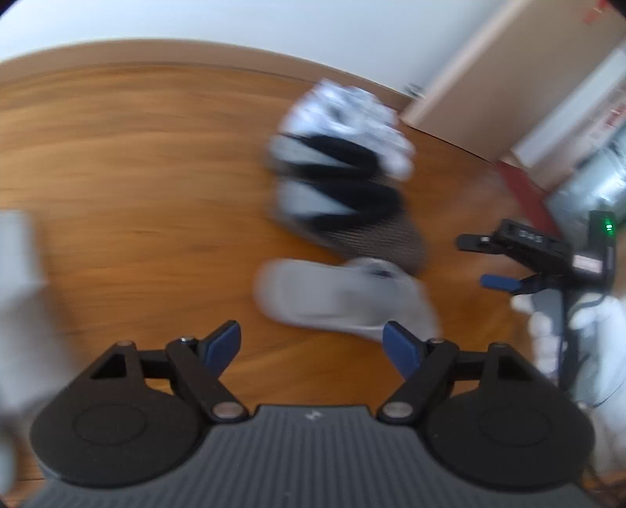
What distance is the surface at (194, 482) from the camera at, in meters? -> 0.036 m.
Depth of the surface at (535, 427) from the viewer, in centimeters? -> 4.3 cm.
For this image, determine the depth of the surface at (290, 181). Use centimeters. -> 37.2 cm.
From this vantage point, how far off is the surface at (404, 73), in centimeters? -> 69.9 cm.
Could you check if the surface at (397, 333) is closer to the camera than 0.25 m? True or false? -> True.
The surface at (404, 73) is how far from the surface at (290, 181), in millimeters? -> 632 mm.
